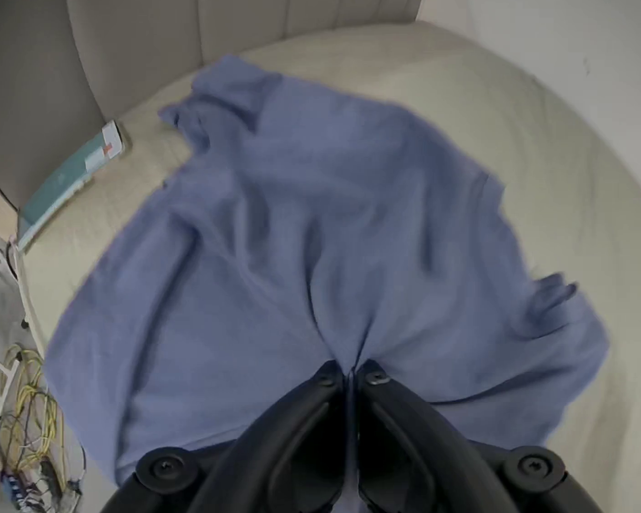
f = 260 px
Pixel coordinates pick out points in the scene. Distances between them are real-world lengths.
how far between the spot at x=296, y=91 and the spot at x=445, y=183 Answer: Taking depth into account, the spot at x=296, y=91 and the spot at x=445, y=183 are 0.167 m apart.
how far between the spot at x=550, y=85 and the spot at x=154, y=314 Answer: Taking depth into account, the spot at x=550, y=85 and the spot at x=154, y=314 are 1.097 m apart.
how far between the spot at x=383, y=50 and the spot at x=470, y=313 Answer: Taking depth into account, the spot at x=383, y=50 and the spot at x=470, y=313 are 0.470 m apart.
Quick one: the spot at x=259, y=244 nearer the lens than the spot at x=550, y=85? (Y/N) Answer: Y
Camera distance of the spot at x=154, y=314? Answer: In camera coordinates, the spot at x=154, y=314 has a depth of 0.144 m.
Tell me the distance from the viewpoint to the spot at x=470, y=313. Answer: The depth of the spot at x=470, y=313 is 0.155 m.
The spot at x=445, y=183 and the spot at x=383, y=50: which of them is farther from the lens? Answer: Seen from the camera, of the spot at x=445, y=183 and the spot at x=383, y=50 the further one is the spot at x=383, y=50.
